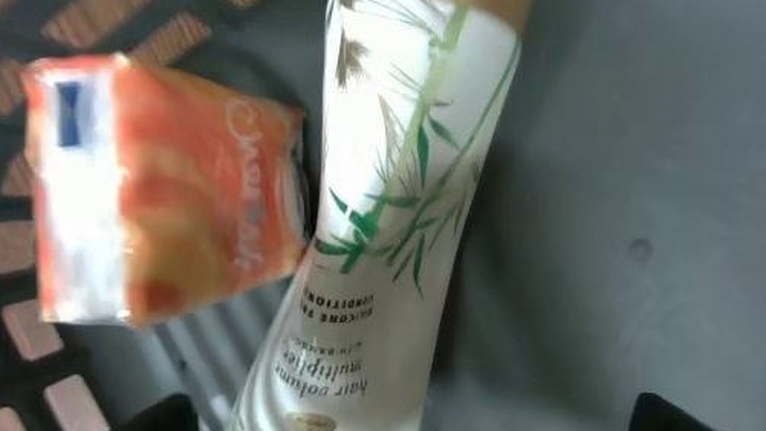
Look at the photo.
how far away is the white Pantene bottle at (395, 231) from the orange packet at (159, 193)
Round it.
2 in
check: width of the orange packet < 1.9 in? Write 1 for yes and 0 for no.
0
